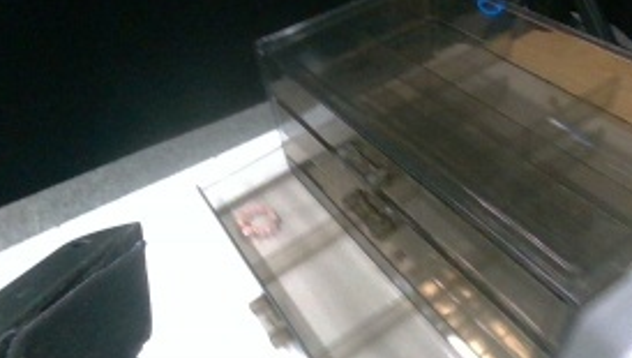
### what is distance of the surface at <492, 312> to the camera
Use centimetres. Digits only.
19.8

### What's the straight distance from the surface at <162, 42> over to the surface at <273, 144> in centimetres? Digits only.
88.5

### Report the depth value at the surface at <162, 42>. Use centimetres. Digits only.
118.4

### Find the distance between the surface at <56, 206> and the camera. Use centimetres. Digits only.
129.6

